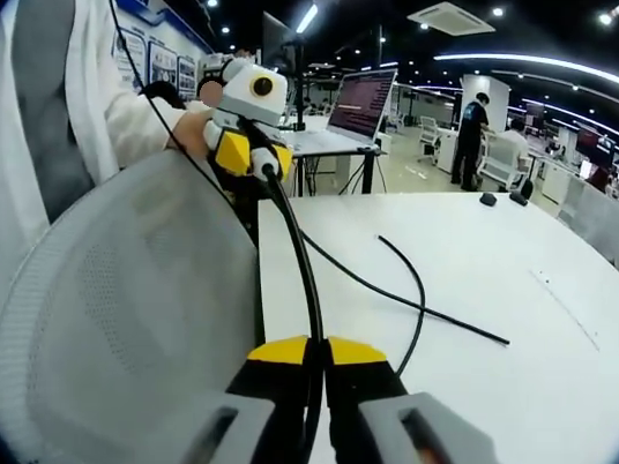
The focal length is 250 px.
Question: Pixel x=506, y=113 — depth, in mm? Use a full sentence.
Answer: The estimated depth of pixel x=506, y=113 from the camera is 3933mm.

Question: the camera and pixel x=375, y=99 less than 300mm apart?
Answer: nope

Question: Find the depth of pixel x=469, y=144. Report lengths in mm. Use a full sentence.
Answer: From the lens, pixel x=469, y=144 is about 2706mm away.

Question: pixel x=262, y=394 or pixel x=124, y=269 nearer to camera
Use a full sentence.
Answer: Looking at pixel x=262, y=394 and pixel x=124, y=269, what sits nearer the lens is pixel x=262, y=394.

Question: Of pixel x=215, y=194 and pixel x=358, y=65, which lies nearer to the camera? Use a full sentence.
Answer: Between pixel x=215, y=194 and pixel x=358, y=65, the one more in the foreground is pixel x=215, y=194.

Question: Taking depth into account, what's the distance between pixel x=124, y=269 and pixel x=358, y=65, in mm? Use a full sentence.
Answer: A string stretched from pixel x=124, y=269 to pixel x=358, y=65 would measure 5560mm.

